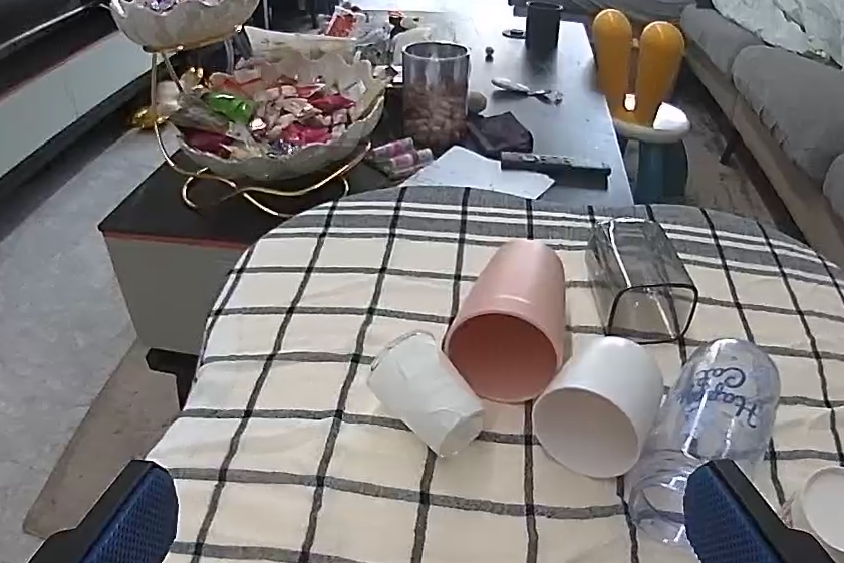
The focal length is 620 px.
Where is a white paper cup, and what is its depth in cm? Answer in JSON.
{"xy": [596, 412], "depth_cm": 32.6}
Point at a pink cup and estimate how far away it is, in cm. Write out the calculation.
Pixel: (507, 335)
Edges: (466, 296), (564, 348)
Apparent span = √((564 − 466)² + (348 − 296)²) = 111 px
Actual span ≈ 6.9 cm
Depth = focal length × actual span ÷ apparent span = 620 × 6.9 ÷ 111 = 38.5 cm
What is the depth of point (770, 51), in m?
1.48
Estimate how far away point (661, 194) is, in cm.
151.7
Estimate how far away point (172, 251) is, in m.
0.73
